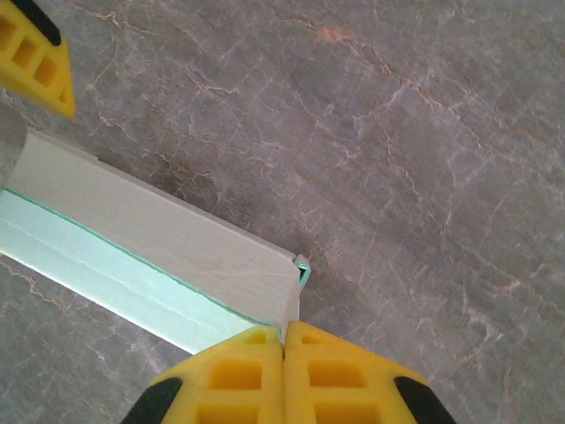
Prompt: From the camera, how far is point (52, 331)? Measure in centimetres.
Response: Approximately 21.5 cm

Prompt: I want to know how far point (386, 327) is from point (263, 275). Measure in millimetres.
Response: Approximately 131 mm

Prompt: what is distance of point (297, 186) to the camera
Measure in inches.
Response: Approximately 8.6 in

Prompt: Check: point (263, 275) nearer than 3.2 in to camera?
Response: No

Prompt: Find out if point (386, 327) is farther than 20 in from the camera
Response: No

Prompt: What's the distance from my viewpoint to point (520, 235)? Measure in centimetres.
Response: Approximately 20.8 cm

